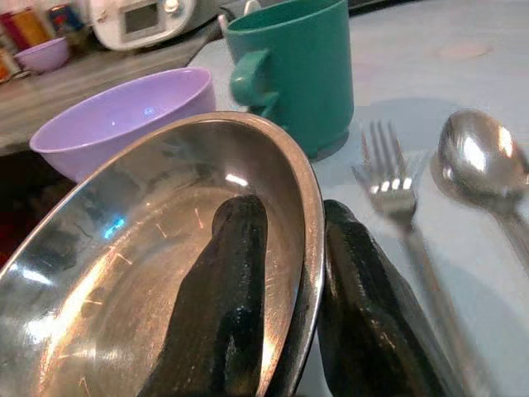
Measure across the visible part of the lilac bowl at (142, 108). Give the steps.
True size ≈ 12.4 cm
Edge pixels: (45, 160), (209, 73)
Size in pixels = √((209 - 45)² + (160 - 73)²) = 186 px
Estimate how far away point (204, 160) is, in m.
0.165
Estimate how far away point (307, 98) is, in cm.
19.6
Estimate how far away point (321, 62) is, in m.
0.190
